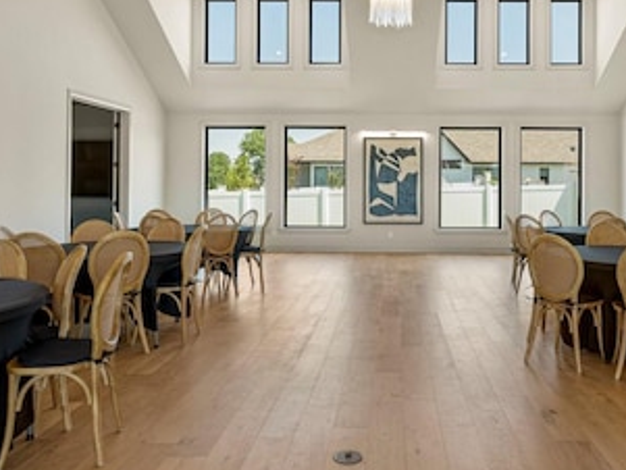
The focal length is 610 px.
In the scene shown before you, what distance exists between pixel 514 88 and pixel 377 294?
4.92 meters

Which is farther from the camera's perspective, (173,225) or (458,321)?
(173,225)

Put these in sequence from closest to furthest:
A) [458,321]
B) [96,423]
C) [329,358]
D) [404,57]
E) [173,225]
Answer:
1. [96,423]
2. [329,358]
3. [458,321]
4. [173,225]
5. [404,57]

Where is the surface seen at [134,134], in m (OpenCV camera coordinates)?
(-2.67, -1.58, 9.61)

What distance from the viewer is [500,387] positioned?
3.94m

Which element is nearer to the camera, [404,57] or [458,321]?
[458,321]

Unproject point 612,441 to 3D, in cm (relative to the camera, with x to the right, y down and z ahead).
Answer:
(157, 107, 310)

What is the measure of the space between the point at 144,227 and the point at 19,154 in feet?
4.61

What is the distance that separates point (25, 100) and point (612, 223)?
20.2 ft

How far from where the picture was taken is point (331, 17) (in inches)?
401

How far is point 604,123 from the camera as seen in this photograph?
33.1ft

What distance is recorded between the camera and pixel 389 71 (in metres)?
9.31

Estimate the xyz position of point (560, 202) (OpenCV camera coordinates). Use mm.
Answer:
(4554, -592, 10620)

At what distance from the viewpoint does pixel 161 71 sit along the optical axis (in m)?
9.84

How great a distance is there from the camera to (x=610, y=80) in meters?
9.19

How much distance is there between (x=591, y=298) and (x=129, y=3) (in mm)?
6835

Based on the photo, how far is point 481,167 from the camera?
10.7m

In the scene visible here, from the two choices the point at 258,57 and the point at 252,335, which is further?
the point at 258,57

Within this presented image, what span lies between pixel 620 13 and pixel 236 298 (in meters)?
6.71

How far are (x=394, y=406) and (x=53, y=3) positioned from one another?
5.94 m

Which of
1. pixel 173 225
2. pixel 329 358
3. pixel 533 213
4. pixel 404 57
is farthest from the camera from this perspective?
pixel 533 213

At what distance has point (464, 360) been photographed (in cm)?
454

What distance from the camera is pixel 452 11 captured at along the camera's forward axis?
9.85m
